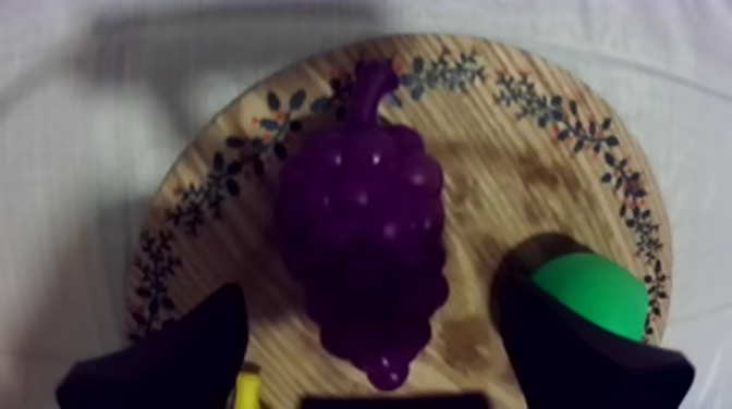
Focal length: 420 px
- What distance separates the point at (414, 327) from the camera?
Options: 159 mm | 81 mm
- 159 mm
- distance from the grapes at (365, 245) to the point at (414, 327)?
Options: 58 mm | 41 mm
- 41 mm
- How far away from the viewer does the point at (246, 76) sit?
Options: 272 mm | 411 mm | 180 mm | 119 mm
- 180 mm
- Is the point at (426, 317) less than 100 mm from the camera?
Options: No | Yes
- No
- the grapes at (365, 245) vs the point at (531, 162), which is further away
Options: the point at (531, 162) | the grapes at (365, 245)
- the point at (531, 162)
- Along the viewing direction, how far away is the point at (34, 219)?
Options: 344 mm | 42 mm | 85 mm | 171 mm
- 171 mm
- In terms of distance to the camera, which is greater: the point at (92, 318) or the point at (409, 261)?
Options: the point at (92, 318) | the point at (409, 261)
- the point at (92, 318)
